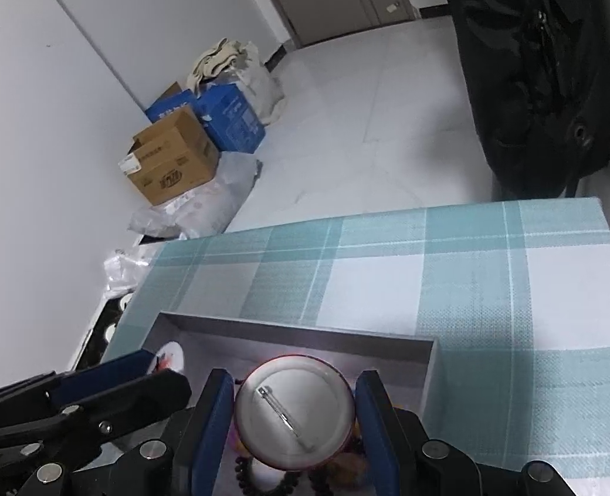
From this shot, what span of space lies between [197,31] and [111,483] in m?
1.937

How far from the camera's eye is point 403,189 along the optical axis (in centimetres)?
94.4

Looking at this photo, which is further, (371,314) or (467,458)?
(371,314)

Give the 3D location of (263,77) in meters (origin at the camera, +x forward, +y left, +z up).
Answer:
(1.487, 0.178, 0.768)

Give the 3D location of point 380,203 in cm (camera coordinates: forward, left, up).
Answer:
(94.1, -20.0, 11.8)

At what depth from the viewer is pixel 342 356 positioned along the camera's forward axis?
0.600 ft

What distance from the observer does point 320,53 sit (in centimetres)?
202.0

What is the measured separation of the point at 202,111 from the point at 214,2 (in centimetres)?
100.7

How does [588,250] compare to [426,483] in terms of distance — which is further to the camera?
[588,250]

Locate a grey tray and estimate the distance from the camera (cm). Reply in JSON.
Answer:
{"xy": [405, 347], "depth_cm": 15.1}

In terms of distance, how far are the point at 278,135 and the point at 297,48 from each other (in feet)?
4.243

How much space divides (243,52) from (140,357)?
1.492 m

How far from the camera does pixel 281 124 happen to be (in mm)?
1498

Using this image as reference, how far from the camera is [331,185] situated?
1.078 metres

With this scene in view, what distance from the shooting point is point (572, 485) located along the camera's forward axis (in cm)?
11.1

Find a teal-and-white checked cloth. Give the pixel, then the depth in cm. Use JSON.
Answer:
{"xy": [522, 300], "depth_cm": 19.1}

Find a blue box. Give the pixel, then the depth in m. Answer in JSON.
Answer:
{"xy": [231, 112], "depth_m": 1.290}

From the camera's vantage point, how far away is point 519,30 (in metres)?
0.241

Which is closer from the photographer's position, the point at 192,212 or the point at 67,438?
the point at 67,438

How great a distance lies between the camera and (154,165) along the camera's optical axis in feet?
3.537
